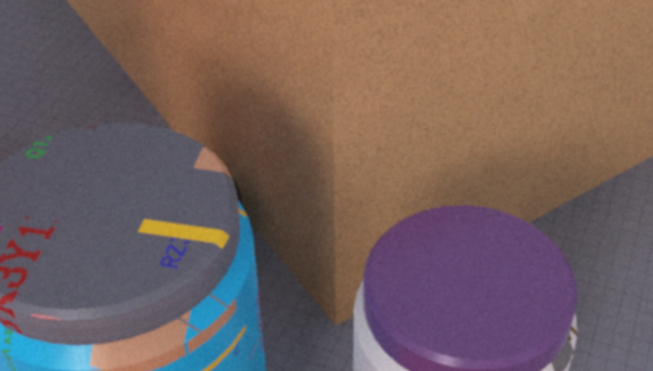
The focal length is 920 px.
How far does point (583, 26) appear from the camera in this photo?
0.385m

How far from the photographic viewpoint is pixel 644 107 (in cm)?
45.6

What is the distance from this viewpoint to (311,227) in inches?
15.46

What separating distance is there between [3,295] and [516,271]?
6.28 inches

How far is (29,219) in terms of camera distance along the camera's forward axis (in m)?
0.270

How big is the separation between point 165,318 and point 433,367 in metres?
0.085

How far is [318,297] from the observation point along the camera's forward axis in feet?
1.379

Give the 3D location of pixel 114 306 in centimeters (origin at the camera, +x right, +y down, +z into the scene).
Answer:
(-5.6, 3.2, 24.7)

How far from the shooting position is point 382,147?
35.7 centimetres

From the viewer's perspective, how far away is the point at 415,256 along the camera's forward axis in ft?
1.023

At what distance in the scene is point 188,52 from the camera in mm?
440

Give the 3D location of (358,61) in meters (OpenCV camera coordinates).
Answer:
(0.011, -0.043, 0.321)

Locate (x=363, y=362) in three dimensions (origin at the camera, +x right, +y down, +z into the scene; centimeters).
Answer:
(1.3, 6.0, 31.3)

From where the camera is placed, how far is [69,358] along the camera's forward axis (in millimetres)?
256
